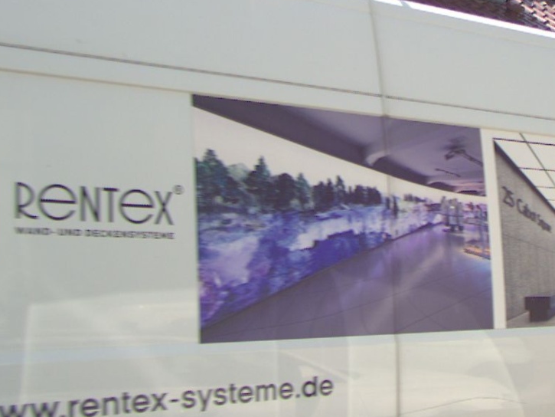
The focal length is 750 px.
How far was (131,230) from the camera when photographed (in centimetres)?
204

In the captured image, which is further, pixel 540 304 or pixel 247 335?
pixel 540 304

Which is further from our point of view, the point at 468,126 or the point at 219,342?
the point at 468,126

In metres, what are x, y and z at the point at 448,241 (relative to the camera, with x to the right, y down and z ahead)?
(0.56, 0.10, 2.41)

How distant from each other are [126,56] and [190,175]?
1.12ft

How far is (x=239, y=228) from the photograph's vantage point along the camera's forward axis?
2.14 metres

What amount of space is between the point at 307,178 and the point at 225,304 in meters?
0.45

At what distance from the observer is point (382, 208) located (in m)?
2.33

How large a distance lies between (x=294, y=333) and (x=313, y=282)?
0.52 ft

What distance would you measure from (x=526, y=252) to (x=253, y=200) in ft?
3.33

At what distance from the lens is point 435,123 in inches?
97.9

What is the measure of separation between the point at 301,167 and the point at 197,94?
0.35 m

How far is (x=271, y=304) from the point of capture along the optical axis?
214 centimetres

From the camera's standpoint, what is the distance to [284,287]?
2.17 metres

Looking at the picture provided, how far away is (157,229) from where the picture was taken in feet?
6.76

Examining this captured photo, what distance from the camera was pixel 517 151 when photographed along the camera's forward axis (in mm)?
2602

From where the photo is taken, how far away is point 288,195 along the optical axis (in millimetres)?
2236

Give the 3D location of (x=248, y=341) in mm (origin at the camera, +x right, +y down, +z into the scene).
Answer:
(-79, 355, 2106)

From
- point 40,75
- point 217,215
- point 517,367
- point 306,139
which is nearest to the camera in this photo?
point 40,75

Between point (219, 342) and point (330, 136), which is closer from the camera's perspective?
point (219, 342)

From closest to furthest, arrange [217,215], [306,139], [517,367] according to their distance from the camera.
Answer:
[217,215] → [306,139] → [517,367]

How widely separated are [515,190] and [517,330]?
18.5 inches

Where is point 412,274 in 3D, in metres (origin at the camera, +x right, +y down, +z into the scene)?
(0.43, 0.20, 2.34)
